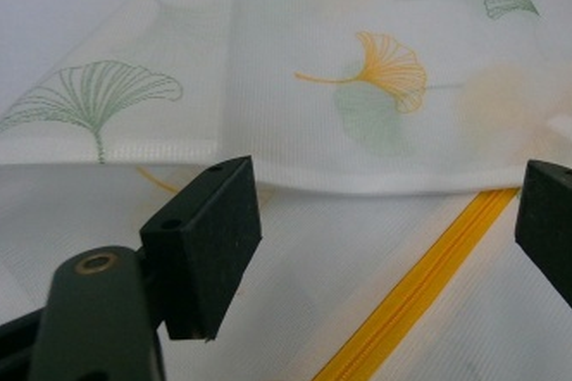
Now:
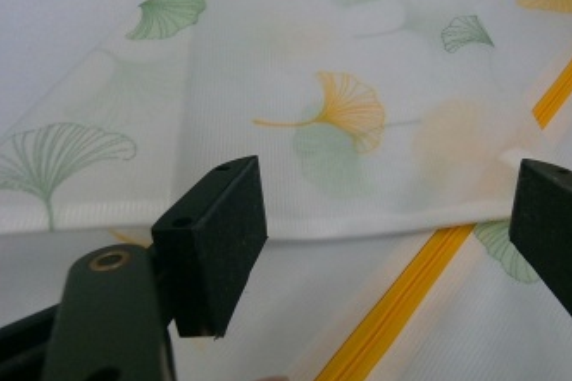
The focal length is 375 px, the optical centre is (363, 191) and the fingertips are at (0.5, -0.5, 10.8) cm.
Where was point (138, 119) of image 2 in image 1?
[183, 62]
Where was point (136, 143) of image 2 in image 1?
[182, 85]
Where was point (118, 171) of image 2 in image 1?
[164, 110]
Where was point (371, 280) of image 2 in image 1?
[407, 243]
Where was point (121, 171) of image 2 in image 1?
[168, 111]
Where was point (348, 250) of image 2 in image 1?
[389, 208]
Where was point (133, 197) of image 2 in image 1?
[181, 137]
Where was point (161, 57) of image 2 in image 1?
[204, 4]
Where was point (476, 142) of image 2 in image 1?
[521, 108]
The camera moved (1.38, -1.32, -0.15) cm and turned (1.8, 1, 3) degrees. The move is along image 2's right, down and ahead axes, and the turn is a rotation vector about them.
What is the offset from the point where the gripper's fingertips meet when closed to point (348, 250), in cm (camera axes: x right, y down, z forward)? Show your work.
Same point in image 1: (389, 208)
Lens distortion: small
With the camera's turn undone = (389, 208) rotated by (-1.8, -1, -3) degrees = (384, 219)
Shift in x = 384 - 348 = 36 px
Pixels from centre = 384 - 363 = 21 px
Depth = (focal length · move right - pixels from centre · move ahead) / shift = (375 · 1.38 - 21 · (-0.15)) / 36 = (517.5 - (-3.15)) / 36 = 520.65 / 36 = 14.5 cm
Right of the camera = (x - centre x) · depth / focal length = (348 - 363) · 14.5 / 375 = -0.6 cm
Down from the camera = (y - centre y) · depth / focal length = (250 - 191) · 14.5 / 375 = 2.3 cm
Offset = (right, down, depth) - fingertips = (-0.6, 2.3, 14.5) - (0.5, -0.5, 10.8) = (-1.1, 2.8, 3.7) cm
Between the fingers? no
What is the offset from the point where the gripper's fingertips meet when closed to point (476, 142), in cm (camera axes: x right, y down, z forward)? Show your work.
Same point in image 1: (521, 108)
Lens distortion: small
With the camera's turn undone = (521, 108) rotated by (-1.8, -1, -3) degrees = (508, 113)
Shift in x = 508 - 476 = 32 px
Pixels from centre = 508 - 363 = 145 px
Depth = (focal length · move right - pixels from centre · move ahead) / shift = (375 · 1.38 - 145 · (-0.15)) / 32 = (517.5 - (-21.75)) / 32 = 539.25 / 32 = 16.9 cm
Right of the camera = (x - centre x) · depth / focal length = (476 - 363) · 16.9 / 375 = 5.1 cm
Down from the camera = (y - centre y) · depth / focal length = (142 - 191) · 16.9 / 375 = -2.2 cm
Offset = (right, down, depth) - fingertips = (5.1, -2.2, 16.9) - (0.5, -0.5, 10.8) = (4.6, -1.7, 6.1) cm
Between the fingers? no
